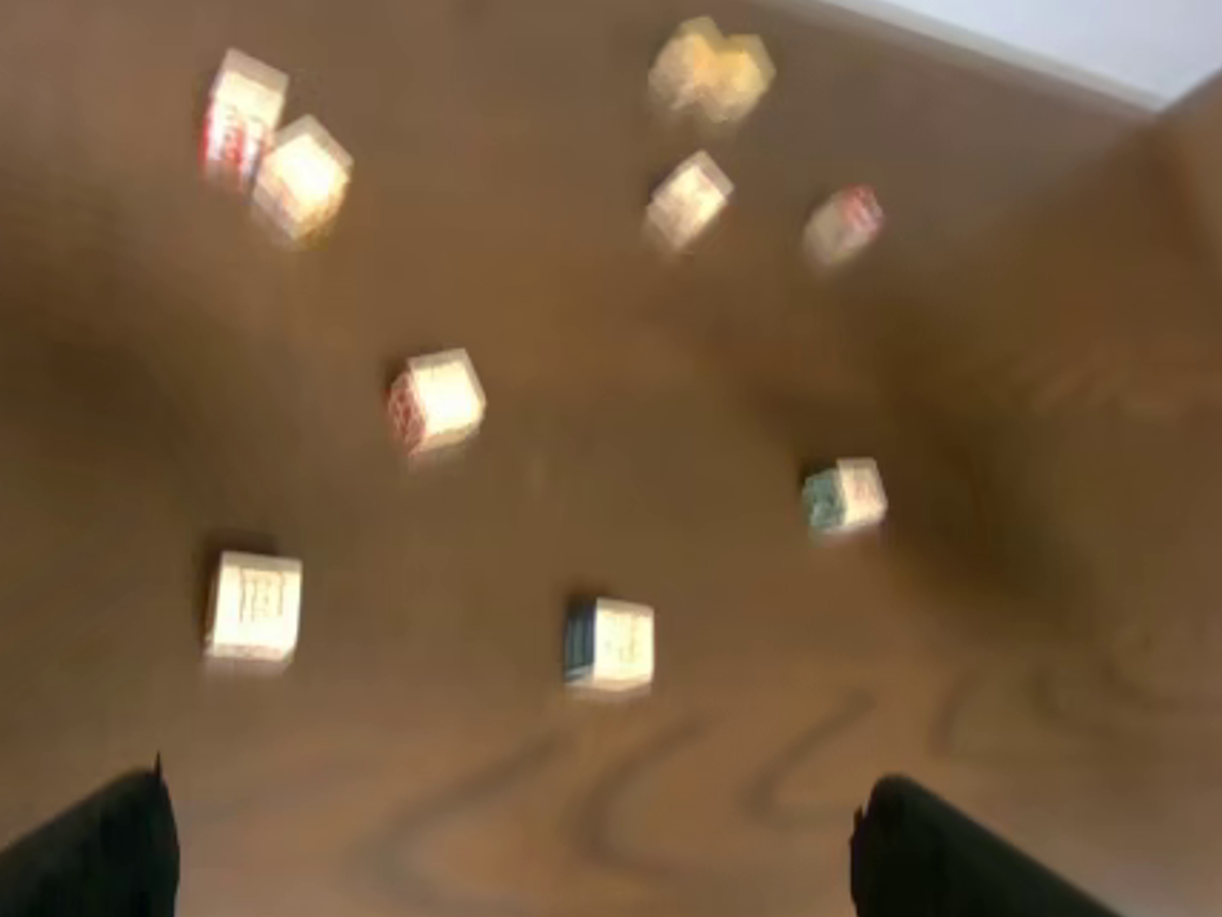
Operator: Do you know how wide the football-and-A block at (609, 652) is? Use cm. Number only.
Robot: 3.9
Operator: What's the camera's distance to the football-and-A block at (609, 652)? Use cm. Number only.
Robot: 41.6
